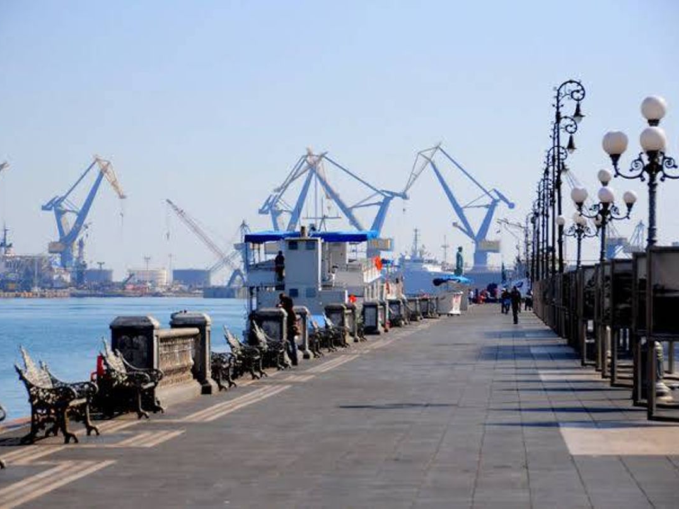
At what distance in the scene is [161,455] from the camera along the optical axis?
14750 mm

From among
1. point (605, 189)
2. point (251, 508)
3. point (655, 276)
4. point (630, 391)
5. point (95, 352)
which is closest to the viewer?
point (251, 508)

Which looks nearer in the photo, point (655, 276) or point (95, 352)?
point (655, 276)

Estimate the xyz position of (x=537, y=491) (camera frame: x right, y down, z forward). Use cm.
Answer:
(164, 196, 1209)

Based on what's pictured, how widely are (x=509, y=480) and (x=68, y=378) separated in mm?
42405

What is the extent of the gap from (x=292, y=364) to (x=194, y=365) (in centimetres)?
914

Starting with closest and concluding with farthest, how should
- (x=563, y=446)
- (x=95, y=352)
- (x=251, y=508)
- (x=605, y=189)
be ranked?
(x=251, y=508) → (x=563, y=446) → (x=605, y=189) → (x=95, y=352)

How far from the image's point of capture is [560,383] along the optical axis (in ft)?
85.0

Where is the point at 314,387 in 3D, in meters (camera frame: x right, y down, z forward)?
(-0.44, 2.30, 25.25)

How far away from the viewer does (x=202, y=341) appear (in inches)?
936

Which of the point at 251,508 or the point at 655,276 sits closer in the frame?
the point at 251,508

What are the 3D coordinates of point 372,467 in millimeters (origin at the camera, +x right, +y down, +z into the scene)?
(308, 2002, 13753)

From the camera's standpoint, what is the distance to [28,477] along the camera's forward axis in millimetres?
13162

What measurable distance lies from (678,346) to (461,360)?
1254 cm

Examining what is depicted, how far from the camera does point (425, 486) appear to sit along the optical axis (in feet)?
40.8

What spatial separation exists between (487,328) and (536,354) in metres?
23.1

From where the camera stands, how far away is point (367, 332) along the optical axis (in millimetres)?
54293

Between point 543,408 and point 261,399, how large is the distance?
4620 millimetres

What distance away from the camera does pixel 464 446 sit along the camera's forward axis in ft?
50.5

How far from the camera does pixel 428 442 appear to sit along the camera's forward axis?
15877 millimetres

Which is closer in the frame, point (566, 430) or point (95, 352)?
point (566, 430)

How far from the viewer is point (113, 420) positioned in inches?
730

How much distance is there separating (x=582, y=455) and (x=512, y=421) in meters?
3.90
